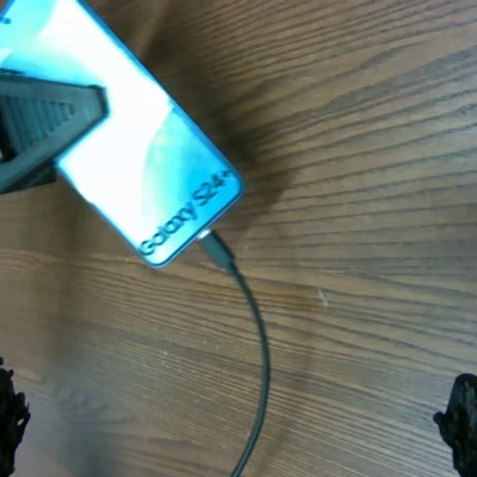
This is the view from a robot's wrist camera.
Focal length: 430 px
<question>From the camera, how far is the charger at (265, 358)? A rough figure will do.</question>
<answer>Around 30cm</answer>
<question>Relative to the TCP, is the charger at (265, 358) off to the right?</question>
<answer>Yes</answer>
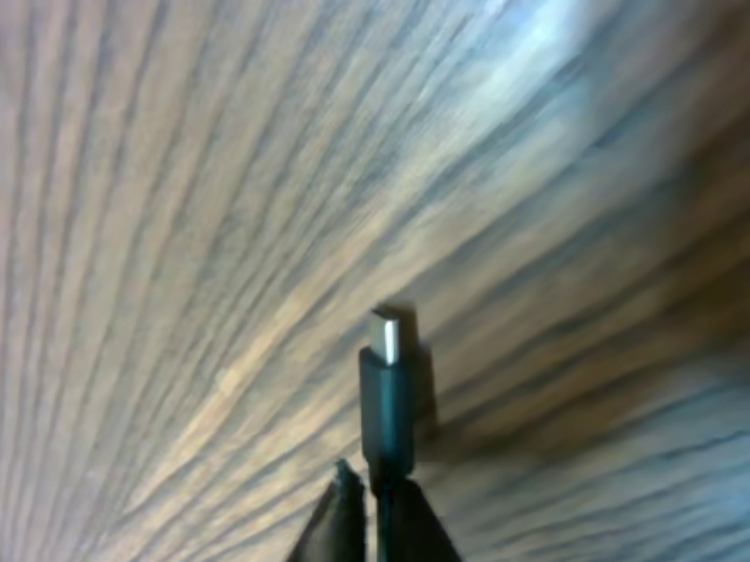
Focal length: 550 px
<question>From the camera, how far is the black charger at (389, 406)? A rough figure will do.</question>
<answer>Around 9cm</answer>
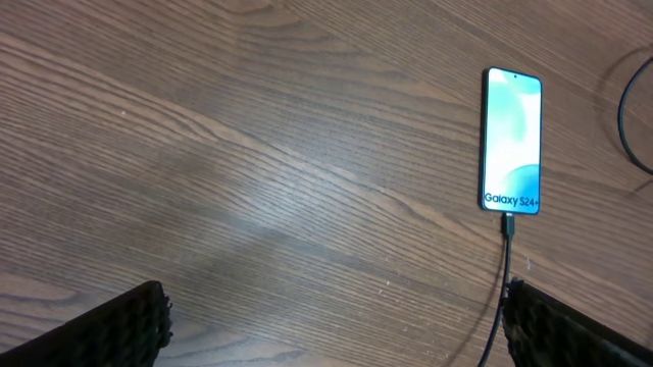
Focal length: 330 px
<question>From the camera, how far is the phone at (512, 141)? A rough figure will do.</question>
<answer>Around 36cm</answer>
